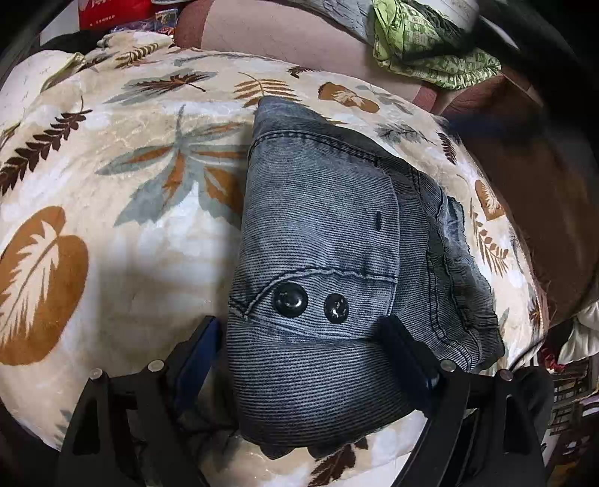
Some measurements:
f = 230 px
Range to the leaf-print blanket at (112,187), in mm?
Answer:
Roughly 126 millimetres from the viewpoint.
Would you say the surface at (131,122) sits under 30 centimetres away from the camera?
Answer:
Yes.
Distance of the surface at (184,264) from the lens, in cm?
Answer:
It's roughly 12.4 centimetres from the lens.
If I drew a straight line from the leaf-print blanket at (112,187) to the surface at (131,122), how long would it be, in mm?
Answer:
About 97 millimetres apart.
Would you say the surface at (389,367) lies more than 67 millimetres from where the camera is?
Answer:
Yes.
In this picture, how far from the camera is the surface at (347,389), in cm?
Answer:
The surface at (347,389) sits about 8.0 centimetres away.
